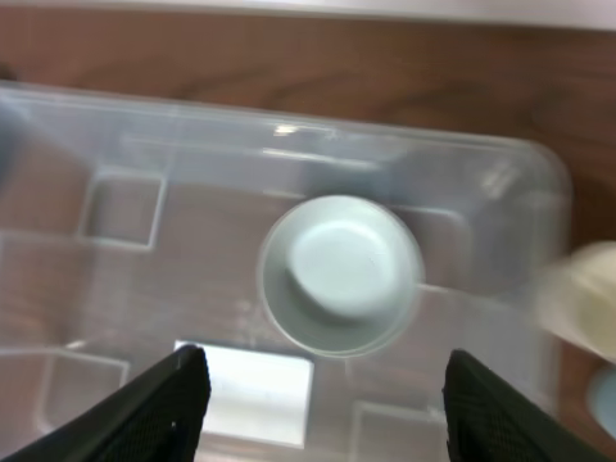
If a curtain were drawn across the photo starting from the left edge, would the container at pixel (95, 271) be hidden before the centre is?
yes

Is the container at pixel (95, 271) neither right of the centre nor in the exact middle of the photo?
yes

